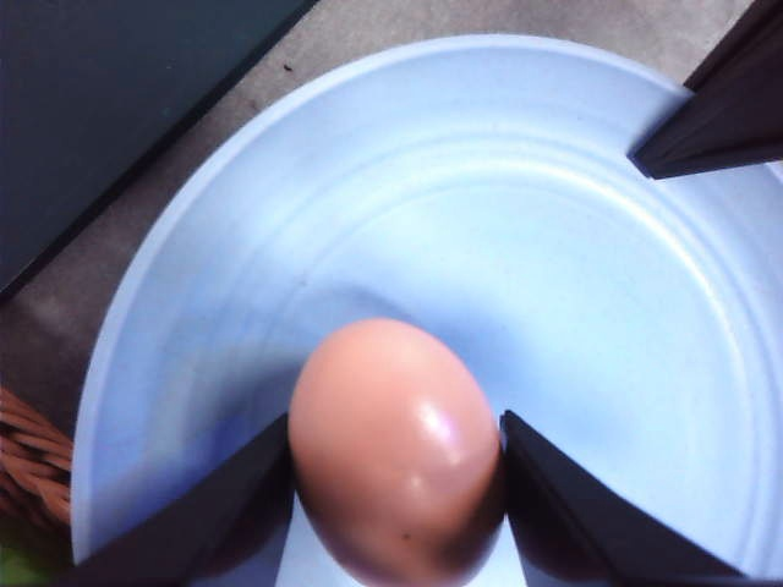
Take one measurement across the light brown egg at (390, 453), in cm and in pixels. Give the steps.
True size ~ 3.9 cm
Edges: (294, 459), (499, 447)
Size in pixels = sqrt((499 - 294)**2 + (459 - 447)**2) = 205 px
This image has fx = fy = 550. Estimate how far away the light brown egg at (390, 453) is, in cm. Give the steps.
Depth = focal length * true size / size in pixels = 550 * 3.9 / 205 = 10.5 cm
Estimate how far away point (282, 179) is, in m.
0.127
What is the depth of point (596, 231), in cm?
16.0
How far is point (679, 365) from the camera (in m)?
0.159
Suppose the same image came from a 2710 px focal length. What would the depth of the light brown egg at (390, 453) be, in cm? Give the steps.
Depth = focal length * true size / size in pixels = 2710 * 3.9 / 205 = 51.6 cm
